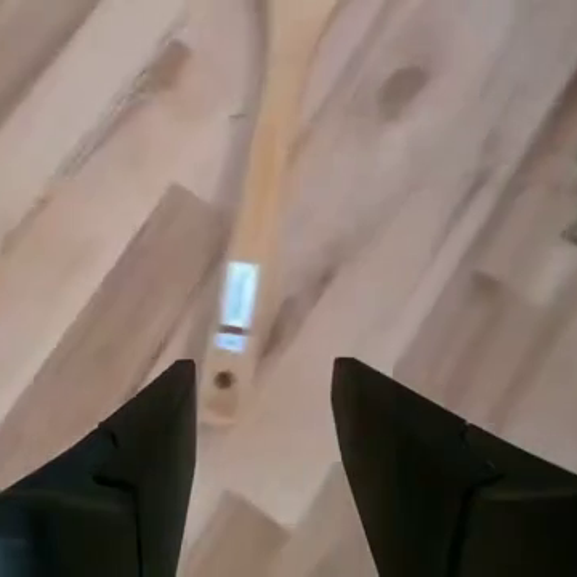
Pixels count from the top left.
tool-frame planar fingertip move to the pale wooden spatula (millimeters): right: 19 / up: 62
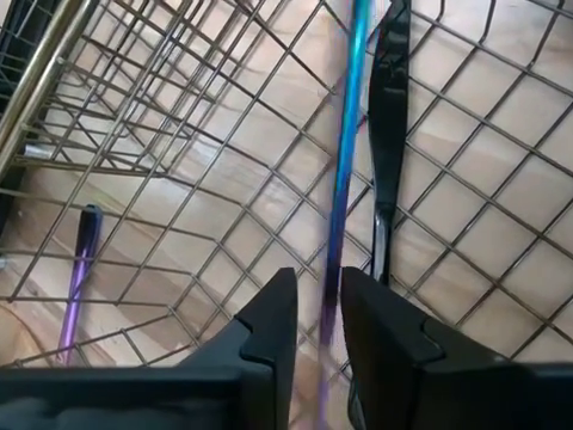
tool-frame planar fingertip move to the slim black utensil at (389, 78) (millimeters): right: 43 / up: 52
